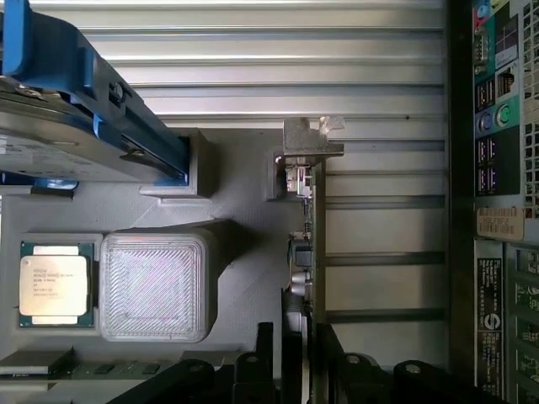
<question>2 cm of clearance, enough for the square metal-lidded processor at pixel <53, 281>? Answer yes or no.</question>
<answer>no</answer>
<question>What's the depth of the square metal-lidded processor at pixel <53, 281> in this frame in cm?</question>
<answer>20.7</answer>
